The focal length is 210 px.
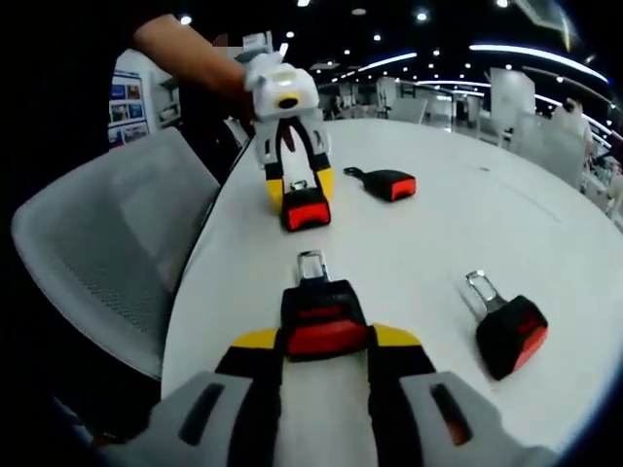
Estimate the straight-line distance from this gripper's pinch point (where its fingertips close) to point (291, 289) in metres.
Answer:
0.037

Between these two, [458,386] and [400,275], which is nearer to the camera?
[458,386]

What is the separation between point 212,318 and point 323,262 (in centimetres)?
10.8

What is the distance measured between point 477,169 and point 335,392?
52.4cm

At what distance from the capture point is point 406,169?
363 millimetres

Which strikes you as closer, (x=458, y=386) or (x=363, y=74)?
(x=458, y=386)

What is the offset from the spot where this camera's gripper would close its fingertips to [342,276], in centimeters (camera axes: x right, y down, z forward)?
(1.5, -3.0, 4.2)

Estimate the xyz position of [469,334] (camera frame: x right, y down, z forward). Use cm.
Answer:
(10.5, 6.6, 10.3)

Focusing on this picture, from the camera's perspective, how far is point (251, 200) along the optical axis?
317mm

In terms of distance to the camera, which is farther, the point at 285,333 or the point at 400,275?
the point at 400,275

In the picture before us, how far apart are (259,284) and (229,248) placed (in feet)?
0.249

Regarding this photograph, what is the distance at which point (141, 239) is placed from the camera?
0.170 meters

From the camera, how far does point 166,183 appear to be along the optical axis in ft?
0.848

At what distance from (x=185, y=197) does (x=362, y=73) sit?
6.499 metres

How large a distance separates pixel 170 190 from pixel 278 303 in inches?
10.55

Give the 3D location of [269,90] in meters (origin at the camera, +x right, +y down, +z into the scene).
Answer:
(-0.051, -0.154, 0.168)

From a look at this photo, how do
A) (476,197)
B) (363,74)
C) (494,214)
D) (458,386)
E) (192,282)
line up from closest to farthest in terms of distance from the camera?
(458,386) < (192,282) < (494,214) < (476,197) < (363,74)

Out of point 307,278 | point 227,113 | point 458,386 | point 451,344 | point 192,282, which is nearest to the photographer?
point 458,386

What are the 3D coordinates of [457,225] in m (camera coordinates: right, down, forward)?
(0.162, -0.016, 0.202)

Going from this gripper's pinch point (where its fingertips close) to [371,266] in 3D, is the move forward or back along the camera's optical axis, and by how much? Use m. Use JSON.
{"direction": "forward", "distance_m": 0.047}

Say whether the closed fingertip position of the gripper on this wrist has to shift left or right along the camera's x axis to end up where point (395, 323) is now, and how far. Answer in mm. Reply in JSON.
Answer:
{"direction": "right", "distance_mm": 48}

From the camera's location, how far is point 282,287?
0.165 m

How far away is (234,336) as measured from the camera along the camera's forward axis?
0.130m

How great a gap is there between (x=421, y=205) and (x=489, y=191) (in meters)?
0.179

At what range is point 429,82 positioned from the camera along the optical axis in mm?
3972

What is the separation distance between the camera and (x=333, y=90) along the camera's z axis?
193.92 inches

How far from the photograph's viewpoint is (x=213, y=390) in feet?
0.161
